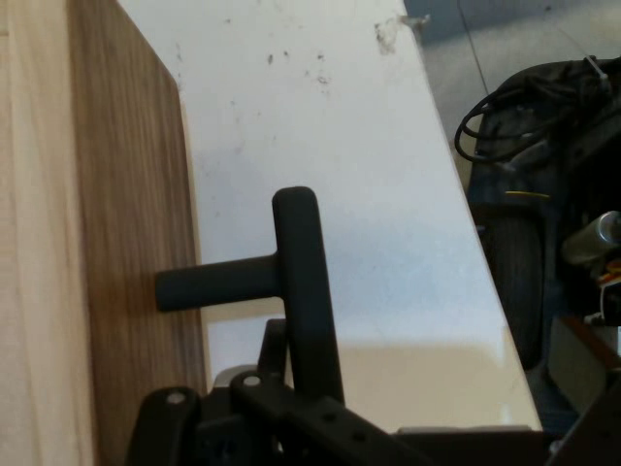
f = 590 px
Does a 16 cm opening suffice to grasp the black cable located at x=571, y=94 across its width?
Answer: Yep.
